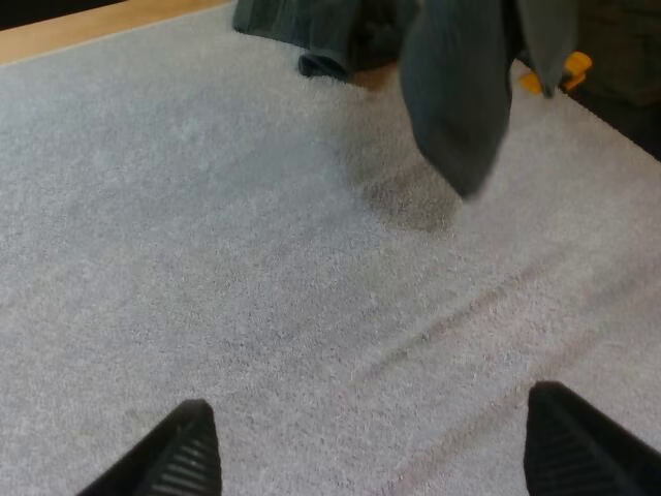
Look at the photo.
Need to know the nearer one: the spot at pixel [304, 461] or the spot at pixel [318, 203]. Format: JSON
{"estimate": "spot at pixel [304, 461]"}
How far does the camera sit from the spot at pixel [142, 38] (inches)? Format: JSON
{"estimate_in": 24.8}
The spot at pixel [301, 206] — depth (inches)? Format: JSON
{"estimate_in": 20.4}
